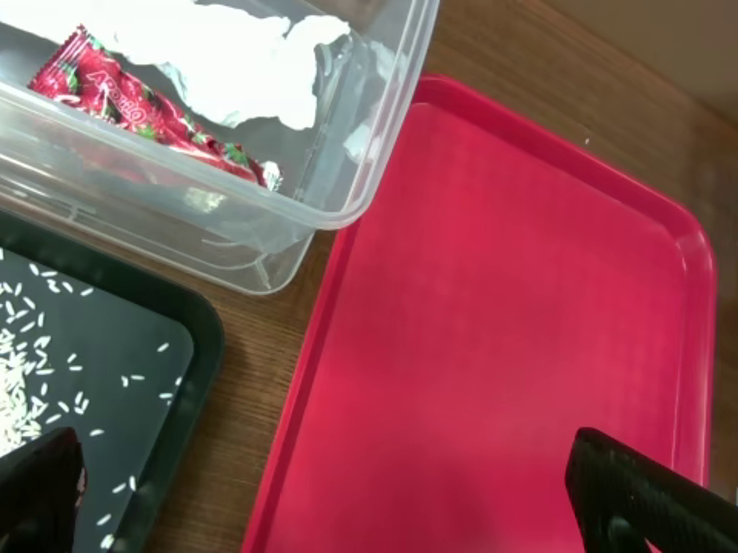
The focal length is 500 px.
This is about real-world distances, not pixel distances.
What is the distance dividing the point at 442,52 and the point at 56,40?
0.250m

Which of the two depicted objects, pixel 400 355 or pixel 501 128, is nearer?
pixel 400 355

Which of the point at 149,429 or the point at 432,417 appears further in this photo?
the point at 432,417

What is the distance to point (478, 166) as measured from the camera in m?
0.354

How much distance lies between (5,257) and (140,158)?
114 millimetres

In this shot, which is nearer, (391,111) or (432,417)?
(391,111)

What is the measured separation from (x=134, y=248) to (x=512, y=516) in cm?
26.9

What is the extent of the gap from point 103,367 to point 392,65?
0.196 meters

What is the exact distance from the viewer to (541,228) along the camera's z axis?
36.5 centimetres

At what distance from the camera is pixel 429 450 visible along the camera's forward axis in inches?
11.59

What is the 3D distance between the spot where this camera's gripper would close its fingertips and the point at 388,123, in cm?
14.4

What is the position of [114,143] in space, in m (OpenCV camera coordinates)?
(-0.087, -0.045, 0.163)

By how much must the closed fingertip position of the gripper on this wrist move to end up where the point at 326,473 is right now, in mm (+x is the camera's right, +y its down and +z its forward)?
(-15, 72, 172)

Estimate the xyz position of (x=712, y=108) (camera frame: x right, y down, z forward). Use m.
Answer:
(0.317, -0.156, 0.483)

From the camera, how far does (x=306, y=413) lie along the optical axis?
0.269m

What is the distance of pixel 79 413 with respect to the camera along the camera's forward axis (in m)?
0.224

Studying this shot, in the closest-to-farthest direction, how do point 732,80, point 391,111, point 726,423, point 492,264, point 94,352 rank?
point 391,111, point 94,352, point 492,264, point 726,423, point 732,80

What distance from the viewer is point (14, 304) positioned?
222 mm

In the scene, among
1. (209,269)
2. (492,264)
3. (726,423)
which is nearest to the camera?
(209,269)

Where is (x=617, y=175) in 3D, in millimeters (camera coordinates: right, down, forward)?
(187, -76, 390)

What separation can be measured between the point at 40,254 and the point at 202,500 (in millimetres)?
143

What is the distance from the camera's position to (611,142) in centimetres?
42.0

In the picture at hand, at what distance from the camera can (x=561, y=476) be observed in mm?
328

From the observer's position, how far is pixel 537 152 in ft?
1.229

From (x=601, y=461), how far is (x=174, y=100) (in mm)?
263

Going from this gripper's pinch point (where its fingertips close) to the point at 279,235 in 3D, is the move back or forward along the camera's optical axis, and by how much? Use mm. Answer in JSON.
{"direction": "forward", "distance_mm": 151}

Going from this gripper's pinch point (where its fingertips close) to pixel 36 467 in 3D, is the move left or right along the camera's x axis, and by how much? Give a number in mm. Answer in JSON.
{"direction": "left", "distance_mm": 46}
